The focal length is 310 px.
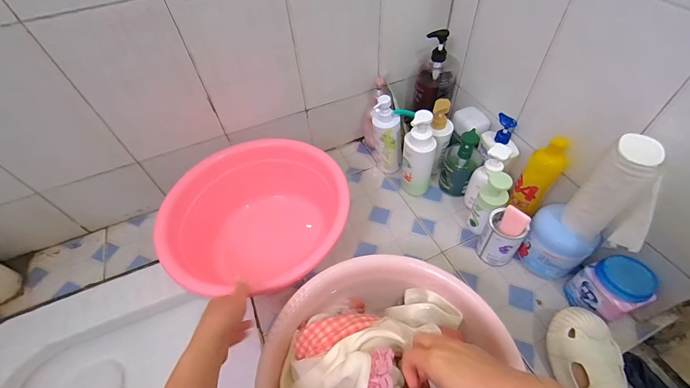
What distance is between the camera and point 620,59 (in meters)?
0.450

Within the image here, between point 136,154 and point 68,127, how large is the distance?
12.3cm

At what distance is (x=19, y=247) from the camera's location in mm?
715

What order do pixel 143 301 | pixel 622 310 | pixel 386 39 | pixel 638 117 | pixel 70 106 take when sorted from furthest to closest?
1. pixel 386 39
2. pixel 143 301
3. pixel 70 106
4. pixel 622 310
5. pixel 638 117

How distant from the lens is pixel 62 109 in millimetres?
562

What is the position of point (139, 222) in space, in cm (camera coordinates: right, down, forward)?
(-51.4, 7.2, 78.6)

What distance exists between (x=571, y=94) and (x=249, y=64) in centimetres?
60.0

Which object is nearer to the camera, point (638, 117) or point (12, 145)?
point (638, 117)

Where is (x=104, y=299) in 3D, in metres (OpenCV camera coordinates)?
(-0.505, 0.222, 0.660)

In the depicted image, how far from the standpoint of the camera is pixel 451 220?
2.385ft

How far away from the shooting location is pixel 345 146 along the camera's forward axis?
0.905 meters

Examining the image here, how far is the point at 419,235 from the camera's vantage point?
2.345 feet

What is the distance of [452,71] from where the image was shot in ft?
2.582

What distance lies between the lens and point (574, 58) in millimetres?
515

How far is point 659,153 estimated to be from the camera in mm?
420

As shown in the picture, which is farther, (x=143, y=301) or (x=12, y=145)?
(x=143, y=301)

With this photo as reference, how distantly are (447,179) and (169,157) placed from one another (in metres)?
0.653

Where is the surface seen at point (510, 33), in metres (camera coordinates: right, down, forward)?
(0.324, -0.313, 0.615)

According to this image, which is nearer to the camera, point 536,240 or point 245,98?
point 536,240

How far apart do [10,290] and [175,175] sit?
410mm

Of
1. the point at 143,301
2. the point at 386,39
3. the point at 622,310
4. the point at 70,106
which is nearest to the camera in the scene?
the point at 622,310

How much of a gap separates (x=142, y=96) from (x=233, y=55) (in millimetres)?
194

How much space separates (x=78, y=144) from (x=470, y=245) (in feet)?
2.688
